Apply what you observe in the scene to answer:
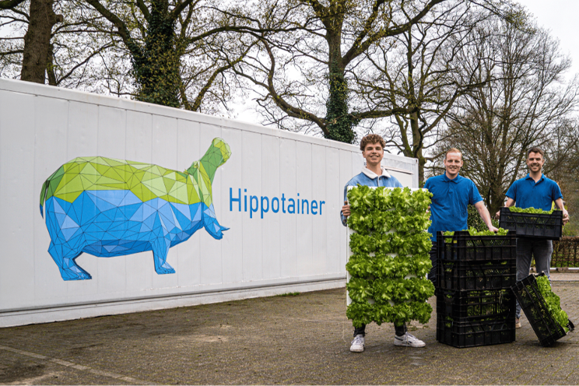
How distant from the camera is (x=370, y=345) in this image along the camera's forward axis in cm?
465

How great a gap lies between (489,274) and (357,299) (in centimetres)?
130

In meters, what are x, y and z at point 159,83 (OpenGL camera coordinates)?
(-3.75, 3.17, -14.48)

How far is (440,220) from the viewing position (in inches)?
200

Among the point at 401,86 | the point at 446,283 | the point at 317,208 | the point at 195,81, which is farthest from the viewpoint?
the point at 401,86

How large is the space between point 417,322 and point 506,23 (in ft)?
57.4

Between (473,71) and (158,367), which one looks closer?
(158,367)

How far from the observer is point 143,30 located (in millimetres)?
15281

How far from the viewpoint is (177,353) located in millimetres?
4262

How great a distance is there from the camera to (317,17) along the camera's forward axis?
1619 cm

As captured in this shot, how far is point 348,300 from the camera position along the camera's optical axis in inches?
174

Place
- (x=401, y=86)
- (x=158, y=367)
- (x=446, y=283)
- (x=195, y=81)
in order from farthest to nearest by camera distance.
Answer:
1. (x=401, y=86)
2. (x=195, y=81)
3. (x=446, y=283)
4. (x=158, y=367)

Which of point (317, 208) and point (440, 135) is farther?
point (440, 135)

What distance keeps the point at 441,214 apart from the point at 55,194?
14.0 ft

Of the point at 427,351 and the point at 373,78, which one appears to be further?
the point at 373,78

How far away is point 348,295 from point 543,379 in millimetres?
1594

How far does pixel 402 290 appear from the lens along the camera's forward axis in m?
4.26

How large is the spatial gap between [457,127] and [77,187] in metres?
18.3

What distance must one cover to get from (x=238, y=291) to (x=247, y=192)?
1.51m

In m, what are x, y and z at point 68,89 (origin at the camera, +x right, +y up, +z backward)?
(-2.58, 1.20, -5.83)

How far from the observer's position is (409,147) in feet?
75.6

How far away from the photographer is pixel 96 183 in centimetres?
603

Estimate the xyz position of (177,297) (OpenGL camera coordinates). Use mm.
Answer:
(-1520, -1415, -6754)
